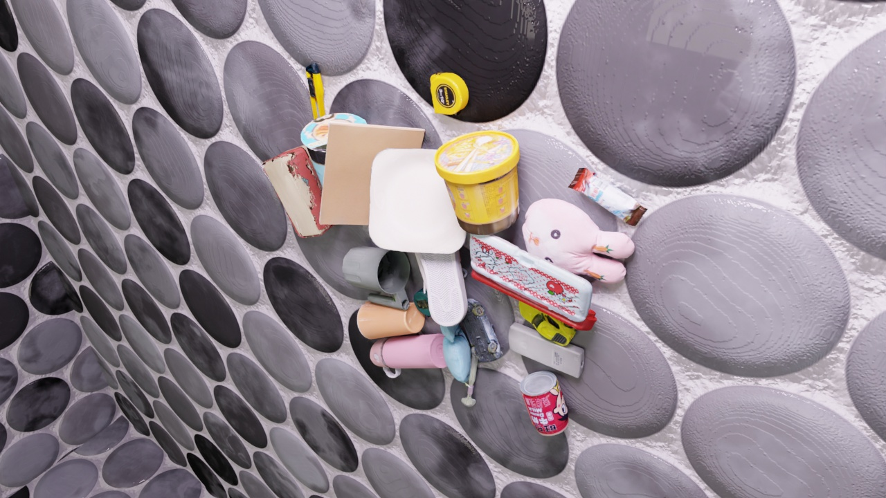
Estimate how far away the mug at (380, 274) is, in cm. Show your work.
Edges: (342, 271), (410, 271)
Physical size parallel to the image plane ≈ 12.9 cm
Size in the image = 410 - 342 = 68 px
Focal length ≈ 640 px
Distance from the camera = focal length * physical size / size in the image = 640 * 12.9 / 68 = 121.4 cm
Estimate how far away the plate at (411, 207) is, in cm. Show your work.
Edges: (419, 148), (419, 253)
Physical size parallel to the image plane ≈ 16.7 cm
Size in the image = 253 - 148 = 105 px
Distance from the camera = focal length * physical size / size in the image = 640 * 16.7 / 105 = 101.8 cm
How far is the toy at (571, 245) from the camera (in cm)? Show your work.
Edges: (526, 210), (628, 257)
Physical size parallel to the image plane ≈ 16.0 cm
Size in the image = sqrt((628 - 526)^2 + (257 - 210)^2) = 112 px
Distance from the camera = focal length * physical size / size in the image = 640 * 16.0 / 112 = 91.4 cm
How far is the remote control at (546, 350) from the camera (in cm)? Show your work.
Edges: (508, 335), (583, 365)
Physical size parallel to the image plane ≈ 13.4 cm
Size in the image = sqrt((583 - 508)^2 + (365 - 335)^2) = 81 px
Distance from the camera = focal length * physical size / size in the image = 640 * 13.4 / 81 = 105.9 cm
